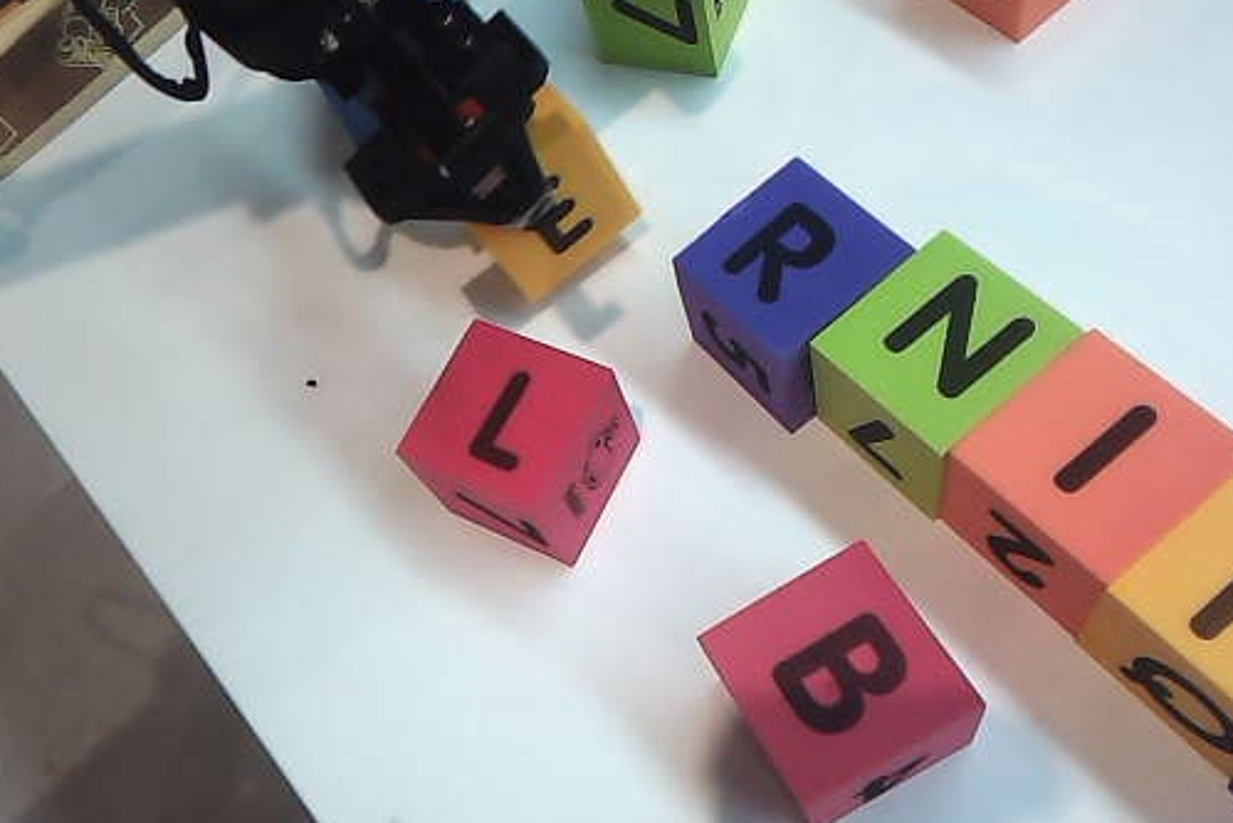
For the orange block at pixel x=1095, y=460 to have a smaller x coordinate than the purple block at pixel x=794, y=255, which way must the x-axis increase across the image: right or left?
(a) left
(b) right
(a)
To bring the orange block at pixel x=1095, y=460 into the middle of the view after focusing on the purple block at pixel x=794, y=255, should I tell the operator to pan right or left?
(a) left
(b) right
(b)
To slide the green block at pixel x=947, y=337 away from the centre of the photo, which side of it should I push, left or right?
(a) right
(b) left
(b)
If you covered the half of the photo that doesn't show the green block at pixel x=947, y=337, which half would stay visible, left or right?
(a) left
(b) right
(b)
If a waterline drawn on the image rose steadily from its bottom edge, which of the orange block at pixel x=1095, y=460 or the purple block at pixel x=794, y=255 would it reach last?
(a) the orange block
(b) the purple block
(b)
